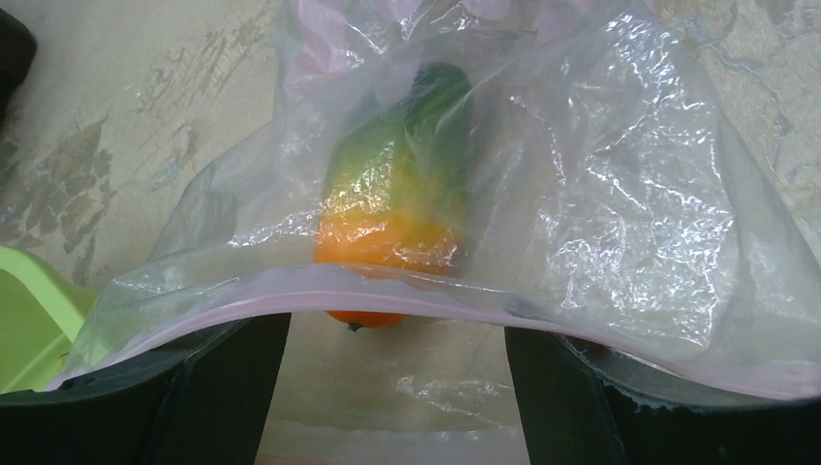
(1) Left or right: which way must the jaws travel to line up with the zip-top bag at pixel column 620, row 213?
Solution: right
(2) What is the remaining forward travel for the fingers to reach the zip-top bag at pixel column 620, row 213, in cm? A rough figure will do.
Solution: 5 cm
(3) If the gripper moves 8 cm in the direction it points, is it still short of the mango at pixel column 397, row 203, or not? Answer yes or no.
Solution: no
